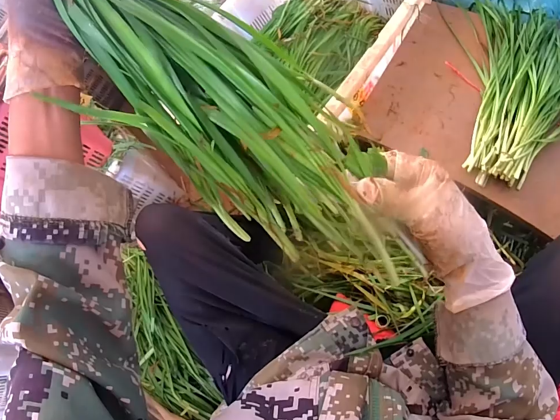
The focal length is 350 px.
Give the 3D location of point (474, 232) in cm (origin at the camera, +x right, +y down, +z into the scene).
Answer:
(15.7, 1.3, 25.3)

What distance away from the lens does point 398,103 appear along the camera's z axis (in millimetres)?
611

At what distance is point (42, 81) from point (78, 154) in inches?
2.69

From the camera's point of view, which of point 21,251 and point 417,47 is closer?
point 21,251

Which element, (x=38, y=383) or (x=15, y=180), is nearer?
(x=38, y=383)

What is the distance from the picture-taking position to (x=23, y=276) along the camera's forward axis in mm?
208

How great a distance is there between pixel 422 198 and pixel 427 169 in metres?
0.028

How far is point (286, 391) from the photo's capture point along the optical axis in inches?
11.70

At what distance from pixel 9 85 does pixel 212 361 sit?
16.40 inches

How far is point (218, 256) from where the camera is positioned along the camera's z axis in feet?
1.553

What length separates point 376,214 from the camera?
0.272 metres

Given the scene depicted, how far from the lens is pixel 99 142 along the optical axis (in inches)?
28.76

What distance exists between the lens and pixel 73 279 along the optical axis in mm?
237

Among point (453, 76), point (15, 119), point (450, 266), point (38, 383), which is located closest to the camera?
point (38, 383)

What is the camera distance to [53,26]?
19.4 centimetres

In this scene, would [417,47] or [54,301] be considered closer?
[54,301]

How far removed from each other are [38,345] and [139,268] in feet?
1.891

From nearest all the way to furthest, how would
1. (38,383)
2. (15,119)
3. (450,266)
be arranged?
(38,383) < (15,119) < (450,266)

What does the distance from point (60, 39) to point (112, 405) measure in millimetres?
292

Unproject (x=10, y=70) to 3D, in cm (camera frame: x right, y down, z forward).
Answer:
(-19.3, -11.3, 19.0)

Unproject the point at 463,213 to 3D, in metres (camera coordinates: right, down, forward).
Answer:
(0.147, -0.001, 0.255)

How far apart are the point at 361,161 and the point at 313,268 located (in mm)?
403

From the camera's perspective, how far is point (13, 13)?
0.562ft
